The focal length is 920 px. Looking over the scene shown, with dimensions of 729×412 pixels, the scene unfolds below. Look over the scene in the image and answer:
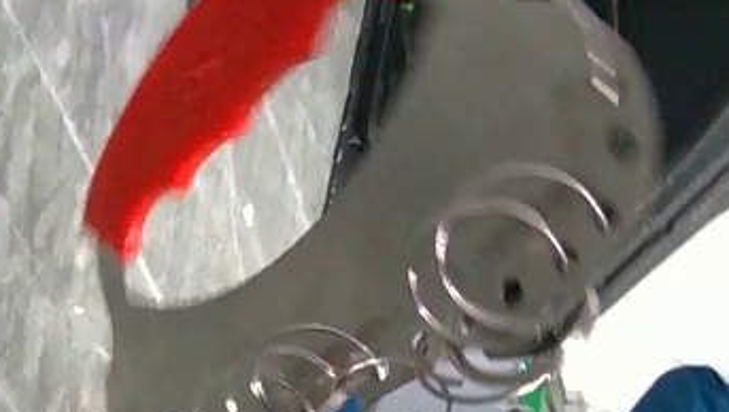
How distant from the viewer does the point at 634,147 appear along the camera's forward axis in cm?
14.7

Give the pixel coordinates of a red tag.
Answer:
(249, 39)

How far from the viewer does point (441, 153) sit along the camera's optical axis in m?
0.14

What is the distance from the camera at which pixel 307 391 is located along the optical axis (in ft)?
0.49

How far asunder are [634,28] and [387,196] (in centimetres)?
5.7

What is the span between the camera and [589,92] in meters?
0.15

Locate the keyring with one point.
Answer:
(443,285)

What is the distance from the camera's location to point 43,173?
0.28 m

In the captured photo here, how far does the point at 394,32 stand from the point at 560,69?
1.395ft

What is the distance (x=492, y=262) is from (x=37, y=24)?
19.0 centimetres

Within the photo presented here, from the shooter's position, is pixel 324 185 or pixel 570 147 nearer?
pixel 570 147

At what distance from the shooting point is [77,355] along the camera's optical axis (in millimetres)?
288

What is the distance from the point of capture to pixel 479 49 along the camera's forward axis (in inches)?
5.71

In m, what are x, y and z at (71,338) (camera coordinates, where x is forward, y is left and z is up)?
(0.286, 0.093, -0.042)

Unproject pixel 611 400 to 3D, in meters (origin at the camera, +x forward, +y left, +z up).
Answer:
(1.264, -0.342, -0.271)

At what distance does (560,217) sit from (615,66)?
0.083 ft

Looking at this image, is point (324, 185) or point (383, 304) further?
point (324, 185)

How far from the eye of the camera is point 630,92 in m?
0.15

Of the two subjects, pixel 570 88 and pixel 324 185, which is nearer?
pixel 570 88
